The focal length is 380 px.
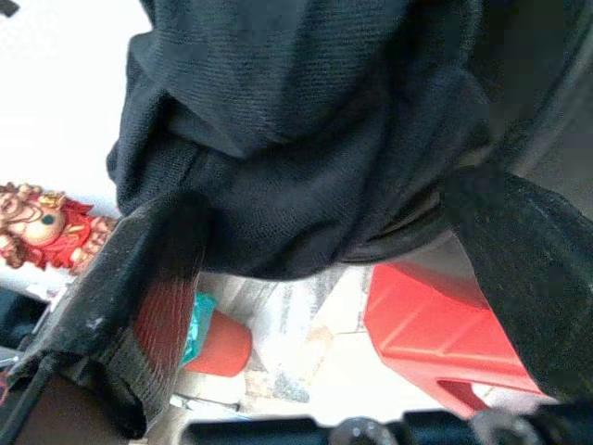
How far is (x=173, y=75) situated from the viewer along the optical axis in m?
0.09

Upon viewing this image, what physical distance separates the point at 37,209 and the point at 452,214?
3.730 feet

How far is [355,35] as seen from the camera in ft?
0.25

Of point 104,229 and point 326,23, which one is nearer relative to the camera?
point 326,23

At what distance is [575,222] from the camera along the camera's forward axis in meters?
0.07

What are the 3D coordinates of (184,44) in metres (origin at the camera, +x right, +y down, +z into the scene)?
(-0.024, -0.038, 0.082)

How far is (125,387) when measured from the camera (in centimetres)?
6.1

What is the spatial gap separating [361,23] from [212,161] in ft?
0.17

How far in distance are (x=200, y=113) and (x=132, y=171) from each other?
3.5cm

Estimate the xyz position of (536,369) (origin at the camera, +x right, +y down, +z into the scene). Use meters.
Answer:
(0.047, 0.030, 0.073)

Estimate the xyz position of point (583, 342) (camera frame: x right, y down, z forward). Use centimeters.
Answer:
(4.7, 2.0, 6.1)

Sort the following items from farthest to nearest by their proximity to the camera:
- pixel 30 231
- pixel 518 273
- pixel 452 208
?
pixel 30 231
pixel 452 208
pixel 518 273

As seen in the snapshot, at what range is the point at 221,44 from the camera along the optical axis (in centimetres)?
7.6

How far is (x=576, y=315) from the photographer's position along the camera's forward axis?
0.198ft

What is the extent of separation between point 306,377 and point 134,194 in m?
1.06

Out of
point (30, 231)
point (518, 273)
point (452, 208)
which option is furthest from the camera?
point (30, 231)

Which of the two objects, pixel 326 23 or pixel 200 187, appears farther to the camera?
pixel 200 187

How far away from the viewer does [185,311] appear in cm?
7.7

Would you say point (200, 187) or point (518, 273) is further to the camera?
point (200, 187)

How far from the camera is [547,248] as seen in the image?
0.07 meters

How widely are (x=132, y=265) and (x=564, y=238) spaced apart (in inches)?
2.90

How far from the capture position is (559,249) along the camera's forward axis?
2.51 inches
